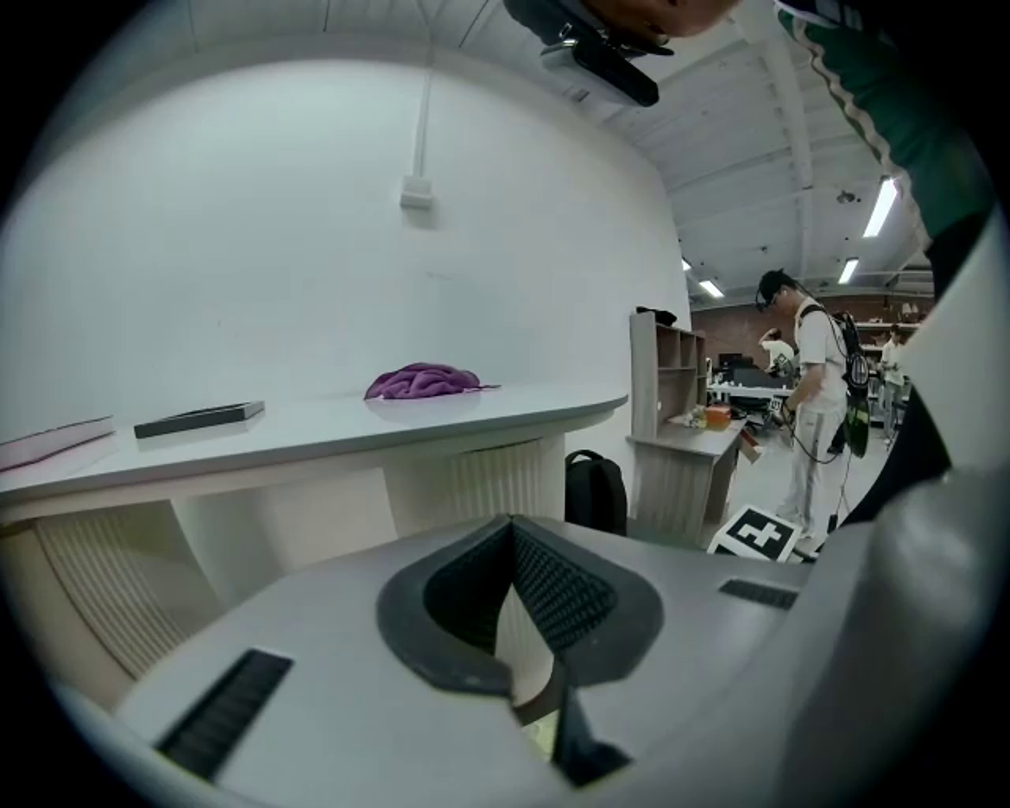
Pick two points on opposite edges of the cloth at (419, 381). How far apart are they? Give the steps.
Actual span ~ 16.6 cm
Edges: (374, 381), (478, 381)
Apparent span = 478 - 374 = 104 px
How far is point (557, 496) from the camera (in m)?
0.305
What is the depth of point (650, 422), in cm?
102.6
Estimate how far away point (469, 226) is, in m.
0.625
